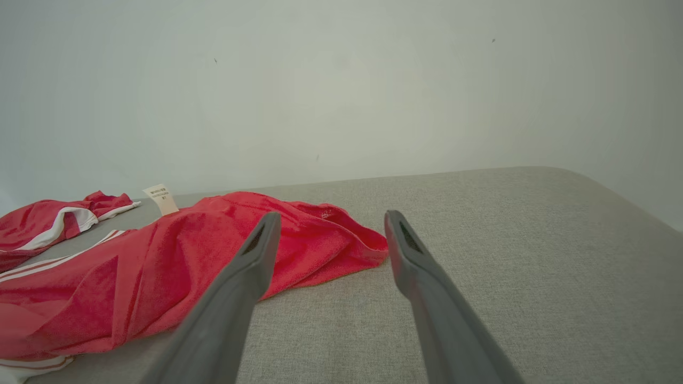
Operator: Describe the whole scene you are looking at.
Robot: Red fabric with white stripes lies on a grey surface, mostly towards the left, with a pale tag sticking up behind it. A plain, light-coloured wall fills the background. My two dark gripper fingers reach in from the bottom of the view.
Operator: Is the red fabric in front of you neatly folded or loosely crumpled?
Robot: Loosely crumpled
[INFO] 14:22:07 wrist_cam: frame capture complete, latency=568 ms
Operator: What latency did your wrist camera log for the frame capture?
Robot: The logged latency was 568 ms.
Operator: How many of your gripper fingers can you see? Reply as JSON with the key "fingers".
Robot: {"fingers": 2}
Operator: How far is it from the point at x=604, y=265 over to the garment located at x=160, y=266 in mm?
Robot: Roughly 403 mm
